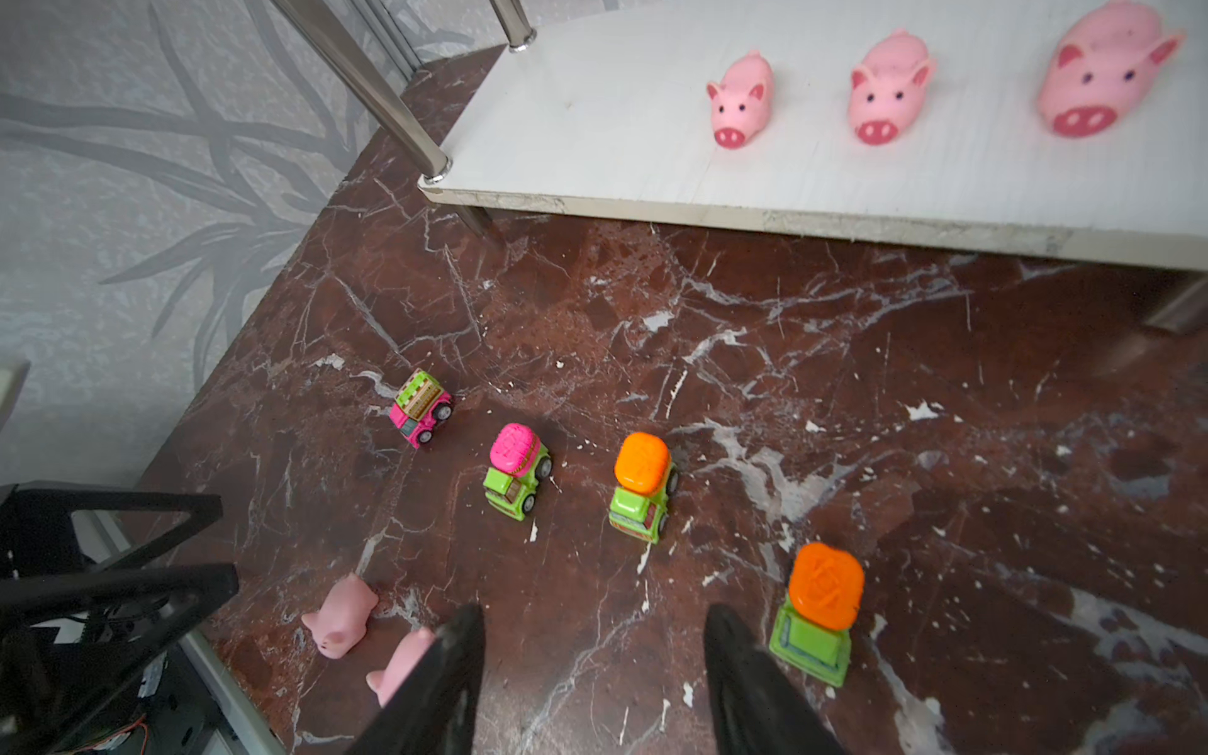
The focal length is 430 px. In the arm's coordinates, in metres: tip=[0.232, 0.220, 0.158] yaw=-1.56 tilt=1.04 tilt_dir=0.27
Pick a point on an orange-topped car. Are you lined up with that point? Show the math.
Orange-topped car: at (820, 608)
Spot straight below the gripper: (705, 633)
Offset right in the image ≈ 0.053 m
Offset up in the image ≈ 0.007 m
Image right, in the arm's axes = (cos(yaw), sin(yaw)) = (cos(-1.56), sin(-1.56)) = (0.011, -1.000)
Image up, in the arm's axes = (-sin(yaw), cos(yaw)) = (1.000, 0.011)
Move = offset right × image right + offset up × image up = 0.053 × (0.011, -1.000) + 0.007 × (1.000, 0.011) = (0.008, -0.053) m
Goal = tip + move = (0.232, 0.220) + (0.008, -0.053) = (0.240, 0.167) m
Length of the move = √(0.008² + (-0.053)²) = 0.054 m
Lined up (within 0.02 m)? 0.054 ≥ 0.02, so no
